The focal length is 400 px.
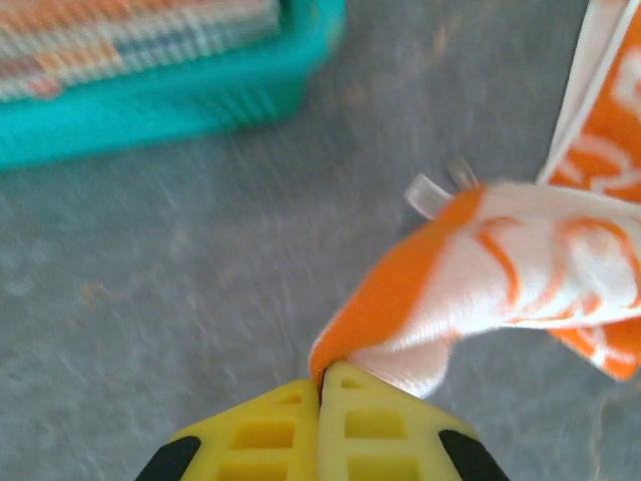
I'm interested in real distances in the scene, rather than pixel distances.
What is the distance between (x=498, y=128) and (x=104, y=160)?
0.959 ft

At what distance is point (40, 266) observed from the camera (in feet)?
0.967

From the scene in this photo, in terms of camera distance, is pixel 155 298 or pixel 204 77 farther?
pixel 155 298

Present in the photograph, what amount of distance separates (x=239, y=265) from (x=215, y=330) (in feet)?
0.155

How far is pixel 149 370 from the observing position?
26.9 centimetres

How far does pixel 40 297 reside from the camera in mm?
290

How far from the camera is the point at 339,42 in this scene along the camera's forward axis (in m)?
0.298

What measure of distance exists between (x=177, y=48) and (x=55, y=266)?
189 millimetres

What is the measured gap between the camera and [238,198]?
0.933 feet

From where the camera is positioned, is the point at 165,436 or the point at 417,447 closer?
the point at 417,447

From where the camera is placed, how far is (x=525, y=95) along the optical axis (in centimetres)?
27.1

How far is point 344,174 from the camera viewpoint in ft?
0.910

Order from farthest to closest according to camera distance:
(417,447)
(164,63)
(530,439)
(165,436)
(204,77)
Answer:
(164,63) > (165,436) > (530,439) > (204,77) > (417,447)

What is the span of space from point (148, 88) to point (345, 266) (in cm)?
15.5

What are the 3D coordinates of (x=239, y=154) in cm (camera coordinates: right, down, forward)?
(-5.6, -6.4, 29.1)

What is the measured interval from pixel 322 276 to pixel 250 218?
0.065 m

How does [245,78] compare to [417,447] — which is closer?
[417,447]

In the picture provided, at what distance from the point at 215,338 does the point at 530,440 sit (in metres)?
0.206

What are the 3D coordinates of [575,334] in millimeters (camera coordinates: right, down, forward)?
(148, 53, 223)

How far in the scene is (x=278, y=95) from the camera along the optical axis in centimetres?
24.4

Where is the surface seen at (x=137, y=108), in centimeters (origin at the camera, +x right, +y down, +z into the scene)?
(-10.5, -7.8, 23.0)

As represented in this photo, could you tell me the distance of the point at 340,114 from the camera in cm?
28.6

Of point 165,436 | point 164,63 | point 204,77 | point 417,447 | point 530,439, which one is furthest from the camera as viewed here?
point 164,63
